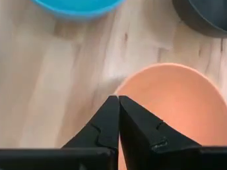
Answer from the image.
### Are my finger tips less than 30 cm off from the orange bowl at [175, 110]?
Yes

